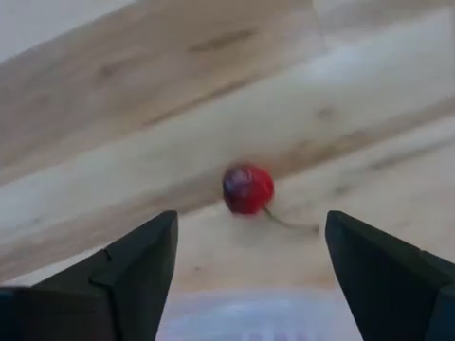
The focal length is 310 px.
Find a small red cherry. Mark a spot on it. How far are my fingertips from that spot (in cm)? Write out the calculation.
Where the fingertips would meet: pixel (259, 226), depth ≈ 11.0 cm
Small red cherry: pixel (247, 188), depth ≈ 12.3 cm
Forward = object depth − fingertip depth = 12.3 − 11.0 = 1.3 cm
Right of the fingertips ≈ -0.3 cm
Down from the fingertips ≈ -1.3 cm
Distance = √(forward² + right² + down²) = √(1.3² + (-0.3)² + (-1.3)²) = 1.9 cm
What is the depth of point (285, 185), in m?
0.139
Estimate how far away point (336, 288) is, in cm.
16.1
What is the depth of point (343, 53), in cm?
12.0
